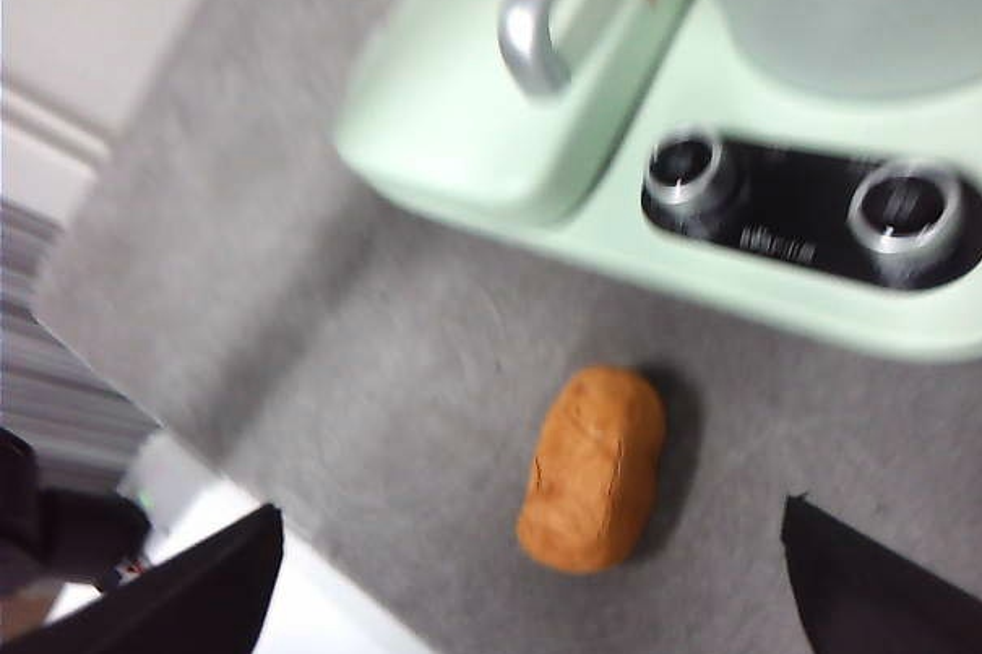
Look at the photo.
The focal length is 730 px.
(1) What direction, left or right, puts the gripper in line with the potato? Tell me briefly.
Solution: Right for the potato.
(2) Quick one: fingertip distance to the lid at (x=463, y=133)? I need it in centimetres. No need to be exact. Tell me briefly.
Solution: About 27 cm from the lid.
(3) Along the gripper's axis, how far is the potato ahead of the jaws? I need it in centimetres. No need to be exact. Tell me briefly.
Solution: Roughly 15 cm ahead of the tips.
